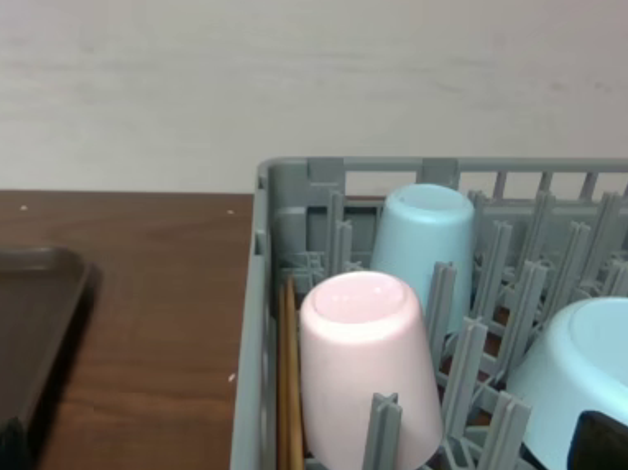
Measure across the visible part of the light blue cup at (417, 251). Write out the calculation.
Actual span: about 6.4 cm
Edge pixels: (375, 242), (473, 265)
Span in the image = sqrt((473 - 375)^2 + (265 - 242)^2) = 101 px
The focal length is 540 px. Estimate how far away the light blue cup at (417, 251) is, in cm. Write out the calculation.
Depth = focal length * actual span / span in the image = 540 * 6.4 / 101 = 34.2 cm
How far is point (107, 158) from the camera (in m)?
0.591
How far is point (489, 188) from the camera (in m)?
0.461
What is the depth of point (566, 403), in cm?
23.4
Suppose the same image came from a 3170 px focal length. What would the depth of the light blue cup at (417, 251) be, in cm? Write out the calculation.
Depth = focal length * actual span / span in the image = 3170 * 6.4 / 101 = 200.9 cm
